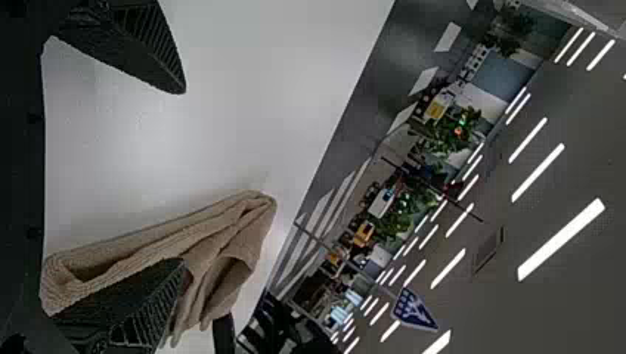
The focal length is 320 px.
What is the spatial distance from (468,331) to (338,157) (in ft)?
9.151

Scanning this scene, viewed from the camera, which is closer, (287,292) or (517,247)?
(517,247)

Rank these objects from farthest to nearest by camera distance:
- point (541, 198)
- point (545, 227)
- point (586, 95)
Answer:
1. point (586, 95)
2. point (541, 198)
3. point (545, 227)

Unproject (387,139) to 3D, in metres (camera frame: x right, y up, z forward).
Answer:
(1.496, 0.733, 6.445)

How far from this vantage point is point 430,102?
765.4 centimetres

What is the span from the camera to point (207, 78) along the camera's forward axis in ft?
0.787

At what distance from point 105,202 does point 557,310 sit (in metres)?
3.824

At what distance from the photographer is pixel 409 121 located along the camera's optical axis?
302.91 inches

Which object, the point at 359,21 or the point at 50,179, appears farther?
the point at 359,21

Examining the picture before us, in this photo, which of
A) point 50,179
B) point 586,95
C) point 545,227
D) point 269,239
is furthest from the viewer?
point 586,95

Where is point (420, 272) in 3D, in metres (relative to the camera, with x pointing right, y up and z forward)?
(2.452, -2.219, 7.321)

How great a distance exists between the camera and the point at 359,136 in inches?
177.93

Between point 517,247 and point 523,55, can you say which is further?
point 523,55

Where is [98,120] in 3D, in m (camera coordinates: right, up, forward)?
(-0.126, 0.033, 0.186)

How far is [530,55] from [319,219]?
708.1 cm

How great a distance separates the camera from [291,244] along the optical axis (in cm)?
472.8

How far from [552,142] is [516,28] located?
13.648 ft

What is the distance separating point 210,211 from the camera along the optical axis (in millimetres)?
350

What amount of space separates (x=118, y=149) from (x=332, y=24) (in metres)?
0.255

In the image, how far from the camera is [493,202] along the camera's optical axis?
6.089 metres

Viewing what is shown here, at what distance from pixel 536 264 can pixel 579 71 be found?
16.330 feet

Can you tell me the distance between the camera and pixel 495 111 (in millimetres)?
7820

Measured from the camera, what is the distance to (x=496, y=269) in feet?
14.431
